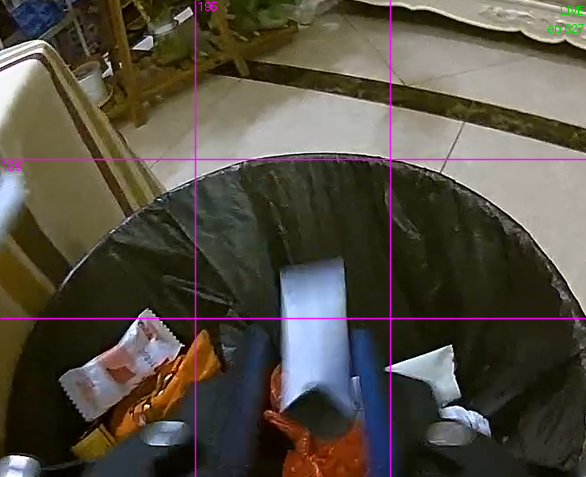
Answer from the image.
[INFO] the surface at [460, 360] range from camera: 267 mm.
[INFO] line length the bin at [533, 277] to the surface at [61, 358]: 248 mm.
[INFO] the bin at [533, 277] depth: 211 mm.
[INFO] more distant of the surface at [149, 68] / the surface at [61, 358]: The surface at [149, 68].
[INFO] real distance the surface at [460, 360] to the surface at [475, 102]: 1066 mm.
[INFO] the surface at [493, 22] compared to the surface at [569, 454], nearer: The surface at [569, 454].
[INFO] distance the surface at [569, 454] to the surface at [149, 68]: 1486 mm.
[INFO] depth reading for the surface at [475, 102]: 1175 mm.
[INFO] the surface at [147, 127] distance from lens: 1336 mm.
